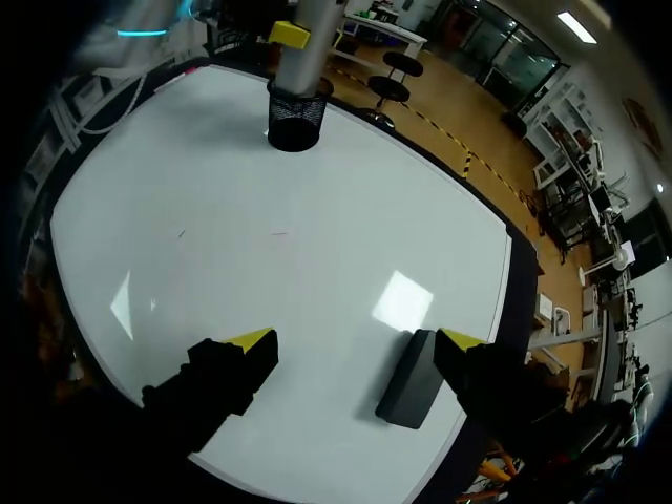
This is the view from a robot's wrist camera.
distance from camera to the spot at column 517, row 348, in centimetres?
approximately 28.5 cm
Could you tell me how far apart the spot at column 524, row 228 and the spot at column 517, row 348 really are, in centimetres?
approximately 206.8 cm
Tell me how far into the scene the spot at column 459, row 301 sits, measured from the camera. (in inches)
approximately 11.0 in
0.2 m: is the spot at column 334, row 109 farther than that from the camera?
yes
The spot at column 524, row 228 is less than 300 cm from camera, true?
yes
